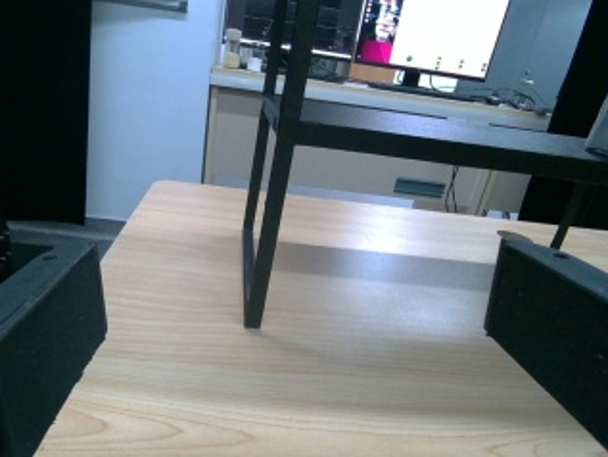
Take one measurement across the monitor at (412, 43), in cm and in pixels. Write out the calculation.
Physical size ~ 61.1 cm
Edge pixels: (357, 43), (495, 43)
Size in the image = 495 - 357 = 138 px
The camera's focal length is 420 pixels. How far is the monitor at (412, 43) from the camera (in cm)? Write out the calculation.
Distance from the camera = focal length * physical size / size in the image = 420 * 61.1 / 138 = 186.0 cm
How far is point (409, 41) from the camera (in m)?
1.855
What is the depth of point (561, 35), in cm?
346.8
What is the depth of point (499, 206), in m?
1.793
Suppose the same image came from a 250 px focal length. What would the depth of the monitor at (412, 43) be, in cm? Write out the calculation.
Distance from the camera = focal length * physical size / size in the image = 250 * 61.1 / 138 = 110.7 cm
